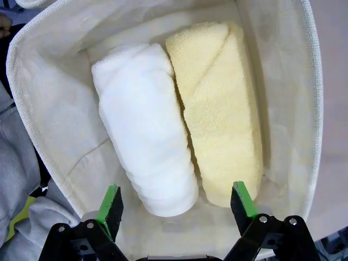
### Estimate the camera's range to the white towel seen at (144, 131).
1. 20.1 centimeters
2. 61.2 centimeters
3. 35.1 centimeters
1

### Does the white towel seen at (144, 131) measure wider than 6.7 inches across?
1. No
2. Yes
1

